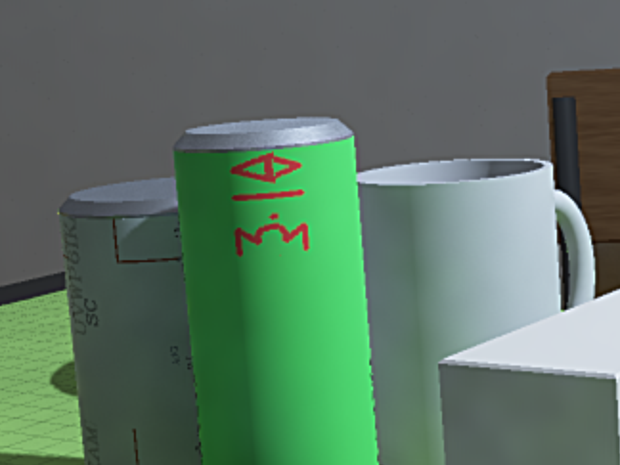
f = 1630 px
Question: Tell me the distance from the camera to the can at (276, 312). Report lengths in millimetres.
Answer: about 465 mm

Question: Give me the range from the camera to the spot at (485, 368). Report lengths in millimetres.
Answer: about 349 mm

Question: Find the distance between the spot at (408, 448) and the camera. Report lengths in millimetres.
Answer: about 580 mm

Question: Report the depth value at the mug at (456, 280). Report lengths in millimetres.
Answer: about 563 mm

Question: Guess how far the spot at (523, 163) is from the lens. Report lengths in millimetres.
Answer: about 612 mm

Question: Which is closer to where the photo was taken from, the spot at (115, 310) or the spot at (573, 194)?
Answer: the spot at (115, 310)

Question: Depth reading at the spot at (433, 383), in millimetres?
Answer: about 571 mm

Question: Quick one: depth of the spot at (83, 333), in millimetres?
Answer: about 544 mm

